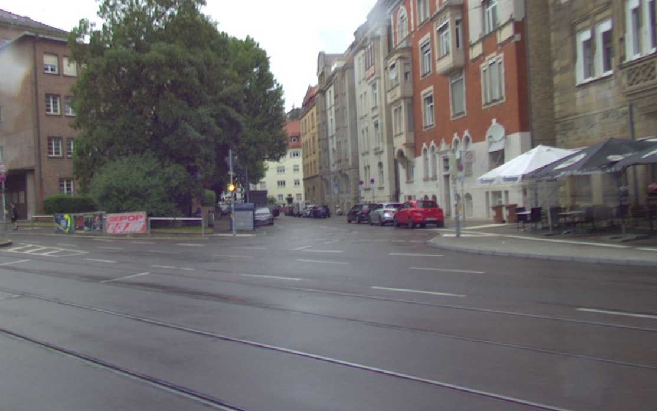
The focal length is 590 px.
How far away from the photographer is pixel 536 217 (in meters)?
30.2

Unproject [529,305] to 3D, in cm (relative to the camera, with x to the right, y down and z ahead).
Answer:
(239, 118, 772)

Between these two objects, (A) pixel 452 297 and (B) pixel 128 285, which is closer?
(A) pixel 452 297

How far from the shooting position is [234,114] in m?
36.2

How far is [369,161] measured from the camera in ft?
187

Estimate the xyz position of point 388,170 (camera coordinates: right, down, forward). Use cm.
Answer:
(487, -291, 5174)

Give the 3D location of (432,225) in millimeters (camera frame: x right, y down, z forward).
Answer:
(5156, 992, 31299)

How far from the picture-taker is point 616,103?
76.5 feet

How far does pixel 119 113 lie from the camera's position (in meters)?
34.0

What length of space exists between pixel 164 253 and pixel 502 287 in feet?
32.4

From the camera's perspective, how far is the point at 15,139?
45093 millimetres

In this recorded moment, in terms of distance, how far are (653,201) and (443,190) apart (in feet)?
60.1

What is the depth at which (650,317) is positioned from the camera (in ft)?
23.3

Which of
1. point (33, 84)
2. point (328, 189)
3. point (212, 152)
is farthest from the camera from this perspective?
point (328, 189)

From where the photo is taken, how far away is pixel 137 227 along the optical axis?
26.1 m

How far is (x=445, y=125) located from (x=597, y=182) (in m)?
14.9

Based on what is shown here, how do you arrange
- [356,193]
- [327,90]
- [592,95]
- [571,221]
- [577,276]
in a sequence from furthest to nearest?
[327,90], [356,193], [571,221], [592,95], [577,276]

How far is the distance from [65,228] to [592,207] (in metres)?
22.3

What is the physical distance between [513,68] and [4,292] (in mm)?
26471

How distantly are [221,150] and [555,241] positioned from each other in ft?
75.8

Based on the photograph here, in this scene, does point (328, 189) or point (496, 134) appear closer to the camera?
point (496, 134)

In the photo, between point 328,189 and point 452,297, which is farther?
point 328,189

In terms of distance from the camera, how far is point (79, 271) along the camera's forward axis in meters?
12.0
